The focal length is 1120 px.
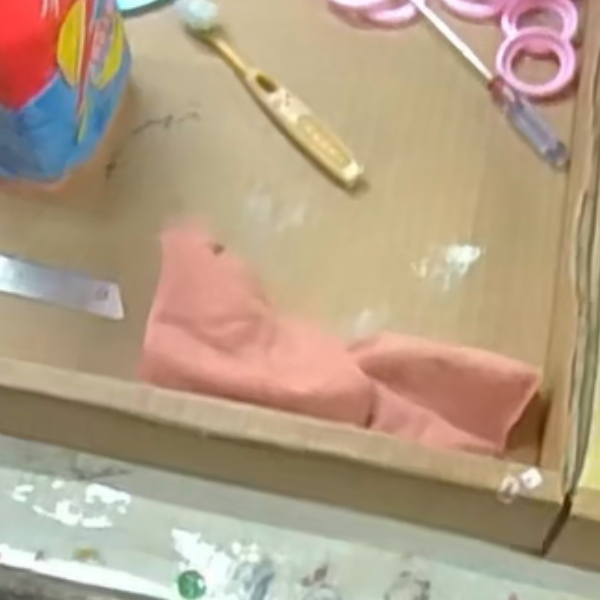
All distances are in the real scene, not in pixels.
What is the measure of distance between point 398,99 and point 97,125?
0.472 ft

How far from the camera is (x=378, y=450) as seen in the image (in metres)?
0.395

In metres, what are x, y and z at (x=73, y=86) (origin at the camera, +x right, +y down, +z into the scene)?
(-0.095, -0.090, 0.462)

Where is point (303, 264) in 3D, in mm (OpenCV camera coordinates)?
(2, -16, 486)

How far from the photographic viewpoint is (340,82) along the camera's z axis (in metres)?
0.536

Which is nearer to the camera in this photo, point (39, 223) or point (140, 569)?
point (140, 569)

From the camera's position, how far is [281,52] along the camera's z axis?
0.542m

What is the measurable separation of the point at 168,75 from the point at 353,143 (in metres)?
0.099

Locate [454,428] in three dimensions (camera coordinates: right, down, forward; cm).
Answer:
(5.9, 4.8, 43.4)

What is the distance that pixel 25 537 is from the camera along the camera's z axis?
1.440 ft

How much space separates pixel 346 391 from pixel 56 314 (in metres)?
0.137

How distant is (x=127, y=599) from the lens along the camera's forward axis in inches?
16.95

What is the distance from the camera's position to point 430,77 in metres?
0.537

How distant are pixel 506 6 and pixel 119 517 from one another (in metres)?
0.307

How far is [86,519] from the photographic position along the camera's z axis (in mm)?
443

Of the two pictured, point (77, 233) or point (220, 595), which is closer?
point (220, 595)

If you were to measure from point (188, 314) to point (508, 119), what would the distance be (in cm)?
19.3

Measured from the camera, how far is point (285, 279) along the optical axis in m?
0.481

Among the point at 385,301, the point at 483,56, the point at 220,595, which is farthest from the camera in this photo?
the point at 483,56

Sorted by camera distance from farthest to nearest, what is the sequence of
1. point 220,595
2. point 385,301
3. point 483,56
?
point 483,56, point 385,301, point 220,595

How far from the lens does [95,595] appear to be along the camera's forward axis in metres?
0.431

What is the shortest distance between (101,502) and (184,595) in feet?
0.161
